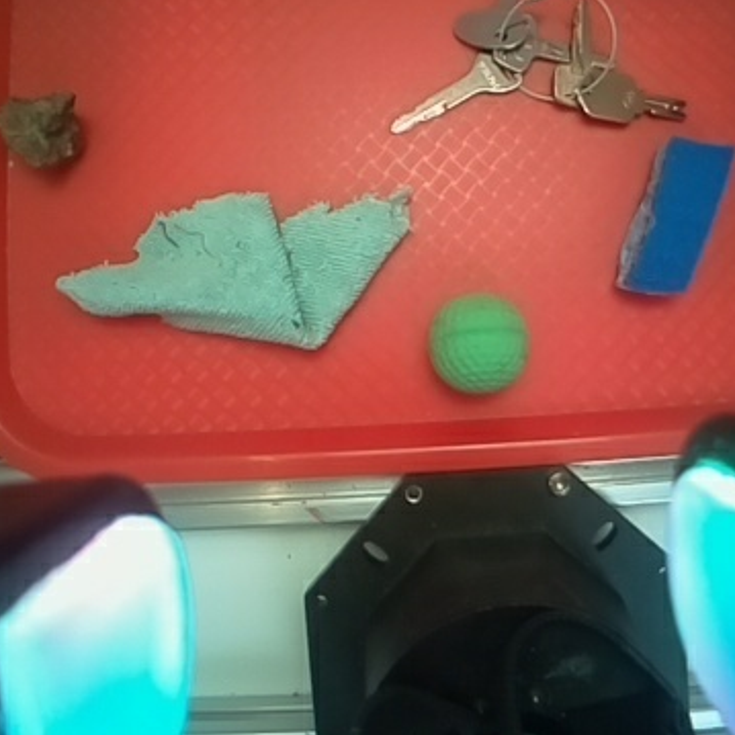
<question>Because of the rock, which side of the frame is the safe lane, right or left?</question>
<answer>Right</answer>
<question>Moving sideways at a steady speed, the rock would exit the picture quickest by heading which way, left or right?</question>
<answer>Left</answer>
